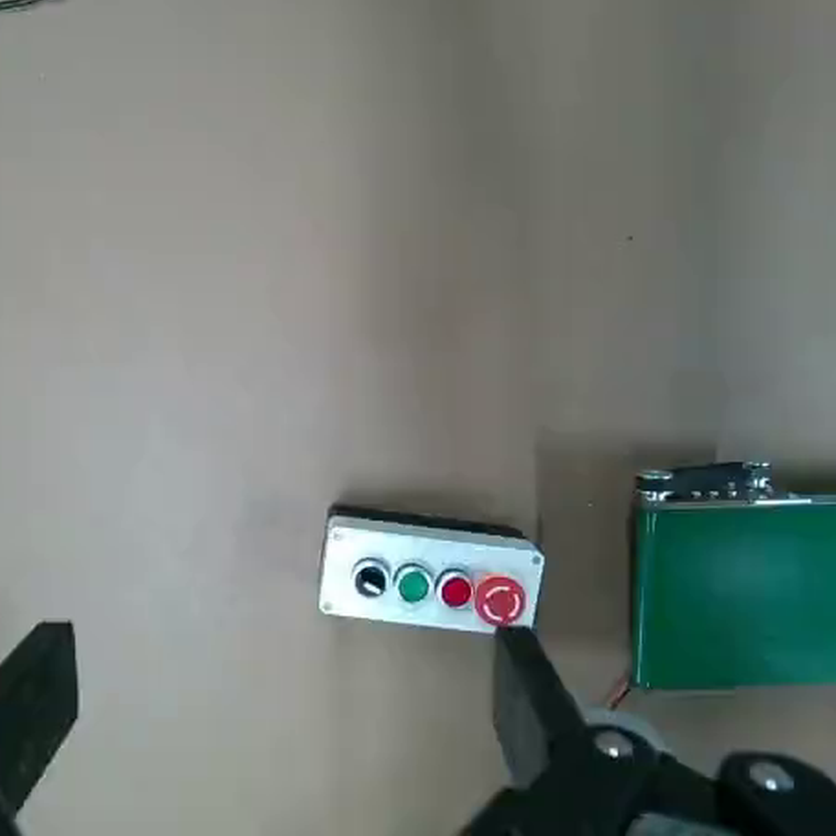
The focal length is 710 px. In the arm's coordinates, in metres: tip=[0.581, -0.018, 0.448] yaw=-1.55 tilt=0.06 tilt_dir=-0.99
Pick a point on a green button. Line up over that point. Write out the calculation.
Green button: at (411, 580)
Spot straight below the gripper: (301, 415)
Offset right in the picture ≈ 0.084 m
Offset up in the picture ≈ -0.121 m
Picture right, in the arm's axes = (cos(yaw), sin(yaw)) = (cos(-1.55), sin(-1.55)) = (0.021, -1.000)
Picture up, in the arm's axes = (-sin(yaw), cos(yaw)) = (1.000, 0.021)
Move = offset right · picture right + offset up · picture up = 0.084 · (0.021, -1.000) + (-0.121) · (1.000, 0.021) = (-0.119, -0.087) m
Goal = tip + move = (0.581, -0.018) + (-0.119, -0.087) = (0.462, -0.105) m
Distance to move = √((-0.119)² + (-0.087)²) = 0.147 m
Already lined up (within 0.02 m)? 0.147 ≥ 0.02, so no
